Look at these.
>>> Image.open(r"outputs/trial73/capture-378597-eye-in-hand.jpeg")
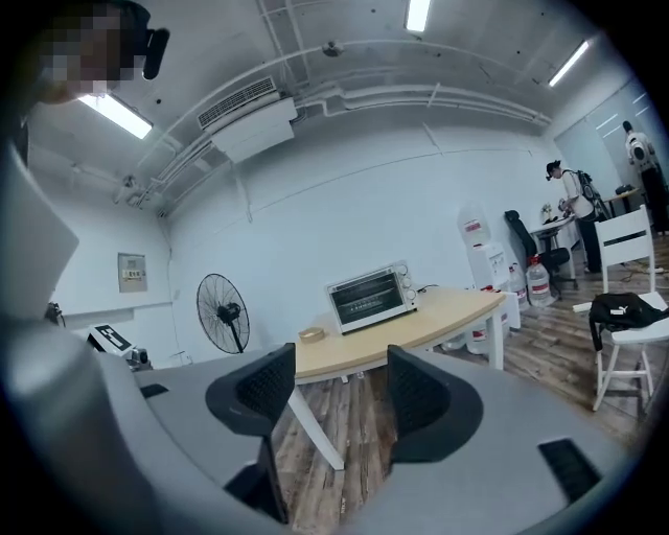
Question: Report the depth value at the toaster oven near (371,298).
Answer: 0.77 meters.

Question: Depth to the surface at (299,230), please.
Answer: 1.72 meters.

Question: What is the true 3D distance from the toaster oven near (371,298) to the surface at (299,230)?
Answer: 1.26 meters.

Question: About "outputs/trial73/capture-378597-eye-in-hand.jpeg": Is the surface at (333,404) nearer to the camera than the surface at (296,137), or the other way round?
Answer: The surface at (333,404).

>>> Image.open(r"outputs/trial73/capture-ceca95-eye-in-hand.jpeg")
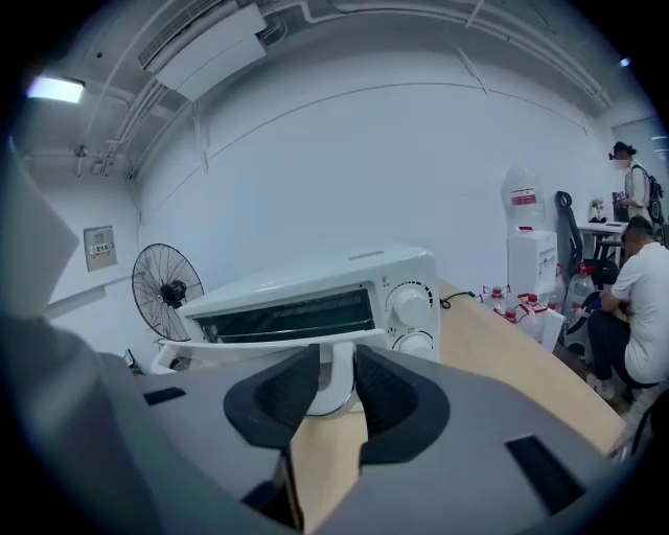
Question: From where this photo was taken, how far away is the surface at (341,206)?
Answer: 1.01 meters.

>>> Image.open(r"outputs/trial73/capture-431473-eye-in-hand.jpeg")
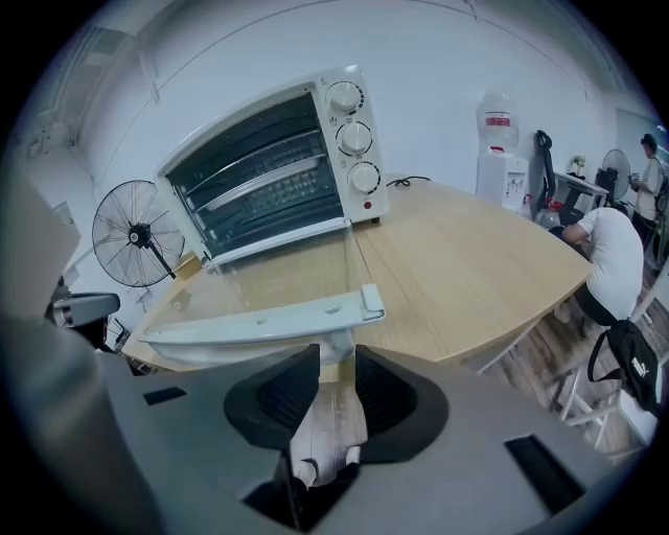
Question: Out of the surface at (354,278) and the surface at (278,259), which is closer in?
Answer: The surface at (354,278).

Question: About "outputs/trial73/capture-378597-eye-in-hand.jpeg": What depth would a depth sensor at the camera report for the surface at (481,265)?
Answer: 1.33 meters.

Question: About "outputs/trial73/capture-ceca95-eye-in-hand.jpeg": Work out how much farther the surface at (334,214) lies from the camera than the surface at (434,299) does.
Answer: 0.86 meters.

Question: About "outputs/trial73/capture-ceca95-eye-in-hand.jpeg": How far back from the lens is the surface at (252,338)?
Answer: 0.25 meters.

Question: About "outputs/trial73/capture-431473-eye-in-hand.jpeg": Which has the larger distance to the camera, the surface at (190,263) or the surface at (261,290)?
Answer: The surface at (190,263).

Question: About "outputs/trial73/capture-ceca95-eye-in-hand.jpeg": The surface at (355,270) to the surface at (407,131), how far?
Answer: 1.25 meters.

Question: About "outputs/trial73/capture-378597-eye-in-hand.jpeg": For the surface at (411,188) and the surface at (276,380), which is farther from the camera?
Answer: The surface at (411,188).

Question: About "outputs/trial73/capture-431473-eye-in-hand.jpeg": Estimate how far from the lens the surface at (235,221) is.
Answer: 0.41 meters.

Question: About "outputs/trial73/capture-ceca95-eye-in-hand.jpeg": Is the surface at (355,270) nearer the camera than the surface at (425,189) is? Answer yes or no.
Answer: Yes.

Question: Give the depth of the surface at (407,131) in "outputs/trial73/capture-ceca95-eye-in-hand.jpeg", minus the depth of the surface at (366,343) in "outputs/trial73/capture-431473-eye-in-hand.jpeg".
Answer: 0.70 meters.

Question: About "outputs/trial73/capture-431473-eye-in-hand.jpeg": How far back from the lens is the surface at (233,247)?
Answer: 0.33 meters.

